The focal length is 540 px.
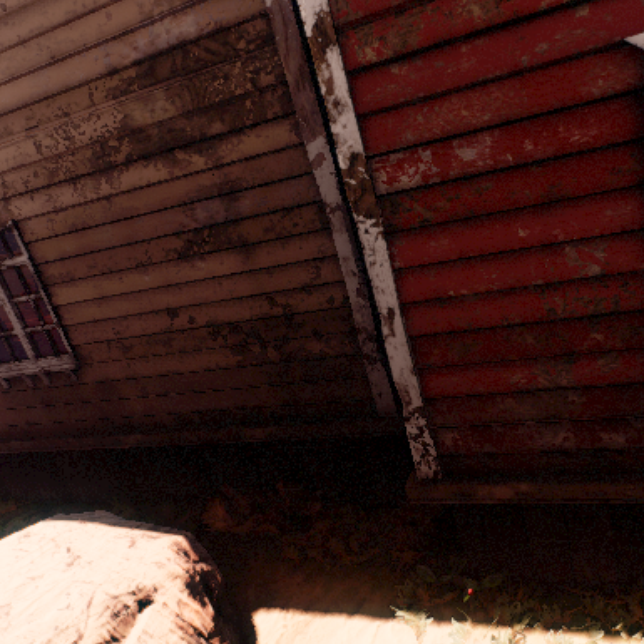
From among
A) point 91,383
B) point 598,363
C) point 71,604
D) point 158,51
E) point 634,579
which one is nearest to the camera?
point 598,363

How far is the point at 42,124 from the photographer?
509cm

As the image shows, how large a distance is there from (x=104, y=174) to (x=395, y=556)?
402 centimetres

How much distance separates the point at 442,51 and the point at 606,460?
8.08ft

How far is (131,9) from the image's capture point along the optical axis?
170 inches

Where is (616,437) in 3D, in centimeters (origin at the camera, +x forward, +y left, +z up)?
(289, -173, -68)

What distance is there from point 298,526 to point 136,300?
8.56ft

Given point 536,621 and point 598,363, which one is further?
point 536,621

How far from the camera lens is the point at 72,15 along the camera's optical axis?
14.9 ft

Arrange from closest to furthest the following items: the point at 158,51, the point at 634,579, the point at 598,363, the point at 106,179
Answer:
the point at 598,363, the point at 634,579, the point at 158,51, the point at 106,179

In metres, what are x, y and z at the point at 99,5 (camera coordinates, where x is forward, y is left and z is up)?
(4.42, 1.61, 2.36)

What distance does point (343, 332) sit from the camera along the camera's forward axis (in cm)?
451

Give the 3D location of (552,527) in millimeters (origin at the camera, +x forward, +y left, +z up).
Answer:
(3401, -1583, -1408)

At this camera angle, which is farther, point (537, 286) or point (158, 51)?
point (158, 51)

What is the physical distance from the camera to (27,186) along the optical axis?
5.40 metres

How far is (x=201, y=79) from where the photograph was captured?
14.0 ft

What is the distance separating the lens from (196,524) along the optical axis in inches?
223

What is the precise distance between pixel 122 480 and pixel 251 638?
3134 mm

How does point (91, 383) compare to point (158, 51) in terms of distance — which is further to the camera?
point (91, 383)

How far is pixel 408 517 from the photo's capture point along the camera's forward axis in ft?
14.5

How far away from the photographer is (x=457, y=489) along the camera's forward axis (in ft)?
11.0

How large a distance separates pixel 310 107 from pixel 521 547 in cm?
348

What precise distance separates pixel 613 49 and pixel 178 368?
4.46 metres
